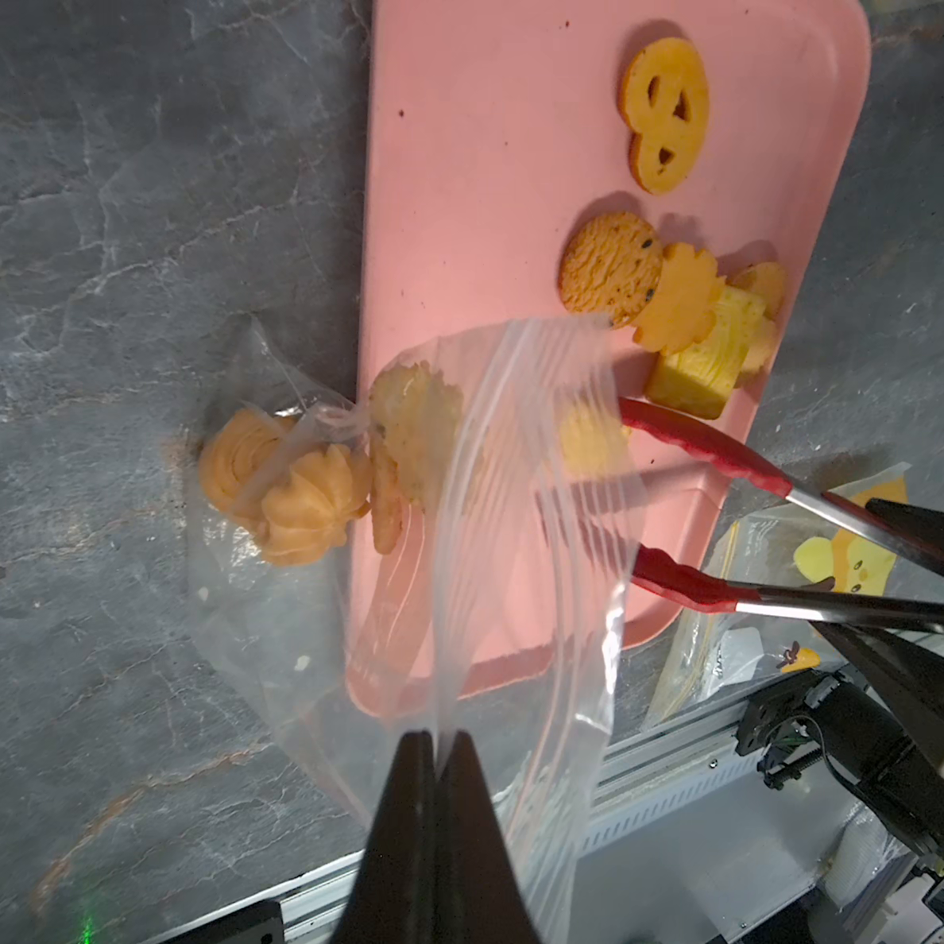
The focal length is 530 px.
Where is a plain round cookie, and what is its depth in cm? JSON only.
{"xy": [609, 272], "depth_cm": 20.9}
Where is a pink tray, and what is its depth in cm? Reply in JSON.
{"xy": [497, 133], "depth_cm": 18.3}
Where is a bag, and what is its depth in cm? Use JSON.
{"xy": [323, 633], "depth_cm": 24.3}
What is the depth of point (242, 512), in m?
0.168
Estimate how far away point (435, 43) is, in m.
0.164
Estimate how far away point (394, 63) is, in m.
0.161
